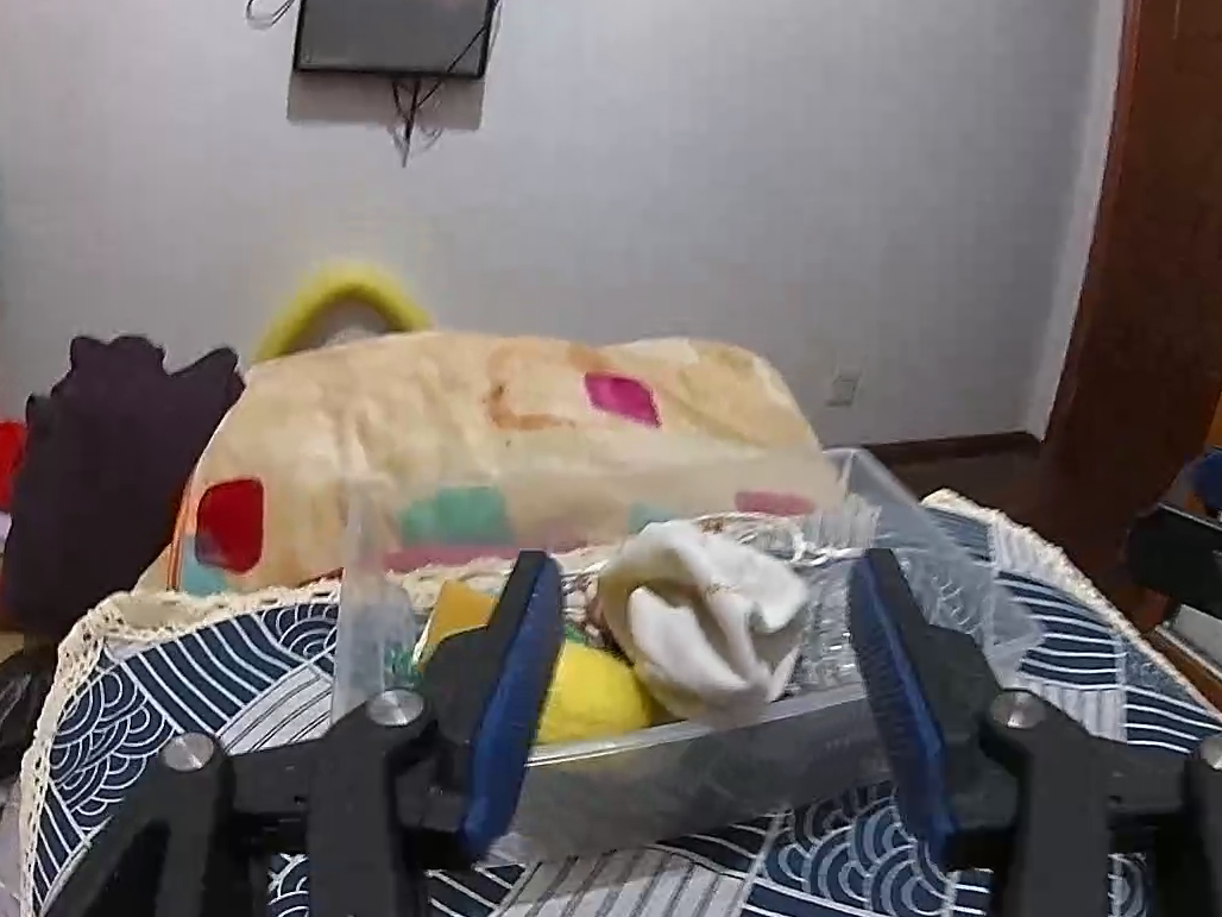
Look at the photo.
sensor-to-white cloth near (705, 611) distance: 9 in
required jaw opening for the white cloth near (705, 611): 3 in
